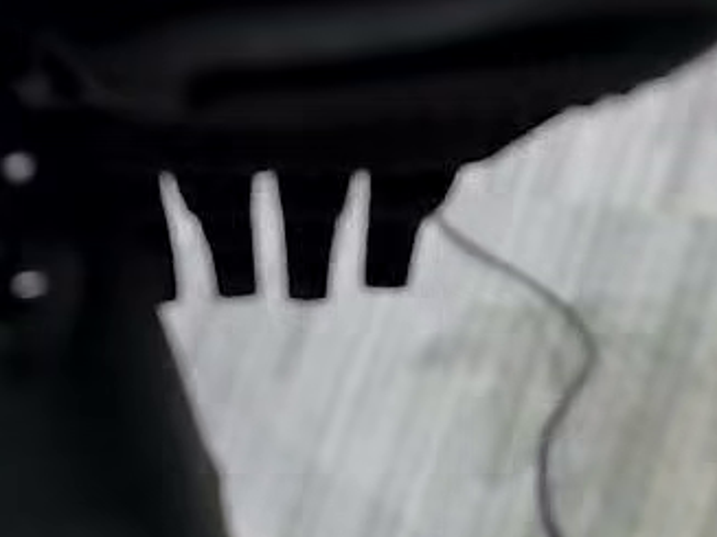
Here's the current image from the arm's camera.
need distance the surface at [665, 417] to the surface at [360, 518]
29.9 centimetres
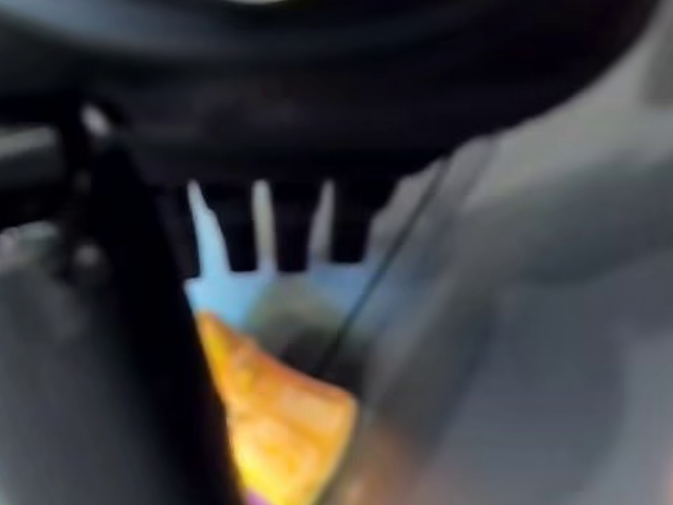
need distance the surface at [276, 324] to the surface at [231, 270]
5.5 centimetres
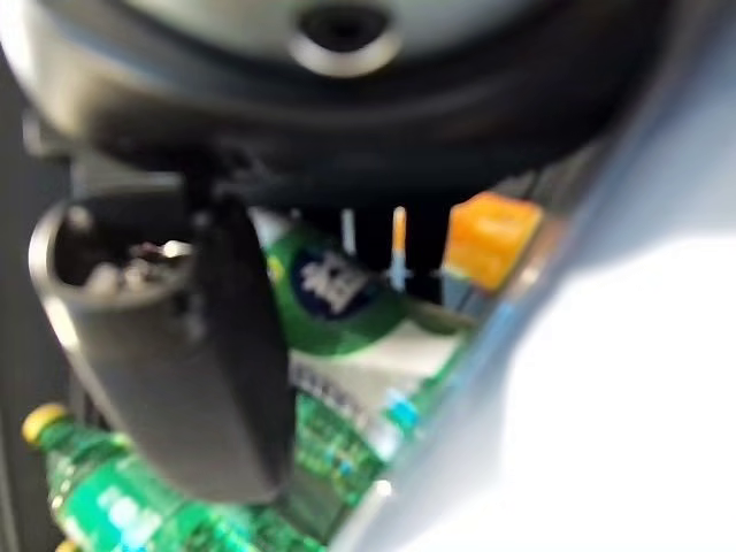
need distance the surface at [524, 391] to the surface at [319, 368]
4.8 centimetres
